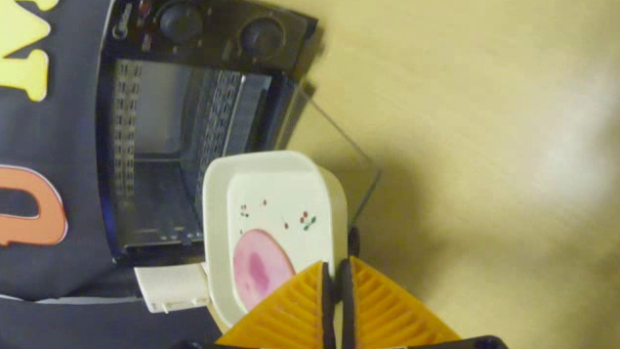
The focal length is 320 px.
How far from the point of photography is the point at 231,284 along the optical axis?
254 millimetres

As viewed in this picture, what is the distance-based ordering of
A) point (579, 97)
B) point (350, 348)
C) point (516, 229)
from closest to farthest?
point (350, 348)
point (579, 97)
point (516, 229)

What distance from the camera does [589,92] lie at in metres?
0.107

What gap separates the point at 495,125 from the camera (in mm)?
157

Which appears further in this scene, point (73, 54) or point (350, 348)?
point (73, 54)

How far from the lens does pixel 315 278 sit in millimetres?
129

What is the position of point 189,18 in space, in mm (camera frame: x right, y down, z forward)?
(-93, -129, 193)

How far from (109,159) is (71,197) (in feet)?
1.785

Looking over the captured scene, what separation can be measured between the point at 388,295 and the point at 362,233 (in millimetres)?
147

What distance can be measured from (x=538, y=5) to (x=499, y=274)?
0.186m

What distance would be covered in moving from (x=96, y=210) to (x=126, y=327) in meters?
0.416

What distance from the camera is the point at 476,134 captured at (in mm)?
168

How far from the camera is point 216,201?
251 millimetres

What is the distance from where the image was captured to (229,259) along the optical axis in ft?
0.846

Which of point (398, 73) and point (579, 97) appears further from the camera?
point (398, 73)

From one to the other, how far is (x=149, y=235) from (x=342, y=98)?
29.3 cm

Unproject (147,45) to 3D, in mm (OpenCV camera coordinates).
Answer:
(-126, -106, 195)

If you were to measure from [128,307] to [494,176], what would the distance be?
1040 mm

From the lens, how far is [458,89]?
0.174m

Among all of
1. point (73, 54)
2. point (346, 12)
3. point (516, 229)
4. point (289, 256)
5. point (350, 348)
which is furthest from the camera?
point (73, 54)

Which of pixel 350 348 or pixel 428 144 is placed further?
pixel 428 144

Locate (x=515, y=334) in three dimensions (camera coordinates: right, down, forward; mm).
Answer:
(126, 122, 142)

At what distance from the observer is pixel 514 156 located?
0.149 m
